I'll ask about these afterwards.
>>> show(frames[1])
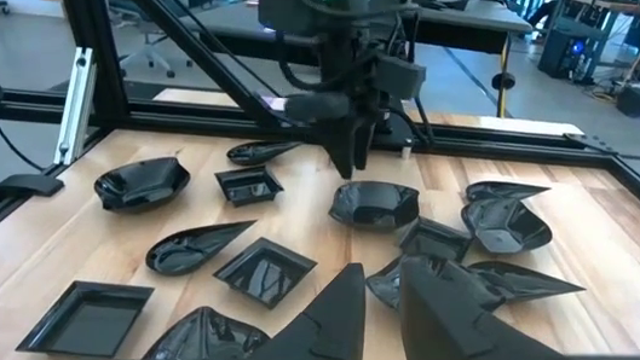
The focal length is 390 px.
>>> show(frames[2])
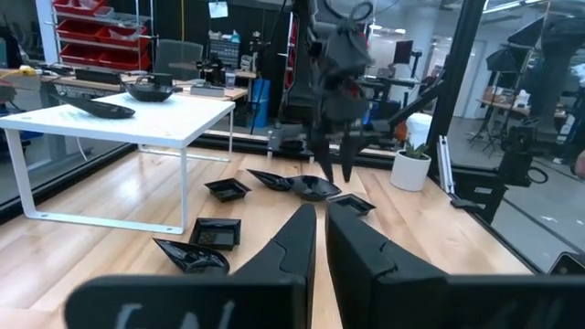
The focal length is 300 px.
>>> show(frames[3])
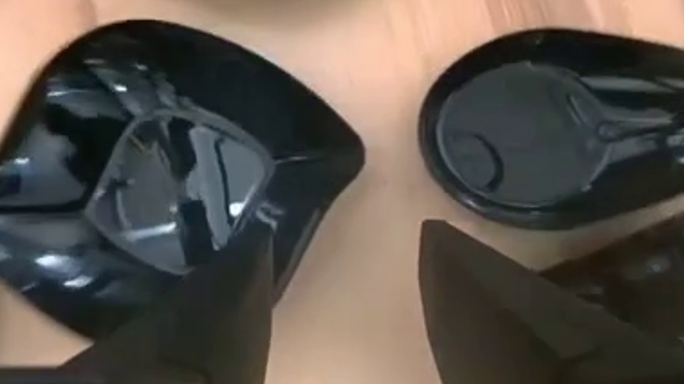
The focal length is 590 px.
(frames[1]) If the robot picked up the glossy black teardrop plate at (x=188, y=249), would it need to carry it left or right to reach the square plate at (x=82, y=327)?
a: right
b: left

b

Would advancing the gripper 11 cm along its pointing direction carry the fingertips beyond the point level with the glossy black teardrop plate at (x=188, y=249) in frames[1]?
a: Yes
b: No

b

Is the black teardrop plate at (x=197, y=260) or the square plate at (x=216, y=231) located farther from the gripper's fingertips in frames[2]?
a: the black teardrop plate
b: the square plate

b

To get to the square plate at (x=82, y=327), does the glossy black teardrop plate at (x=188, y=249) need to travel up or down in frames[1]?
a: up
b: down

b

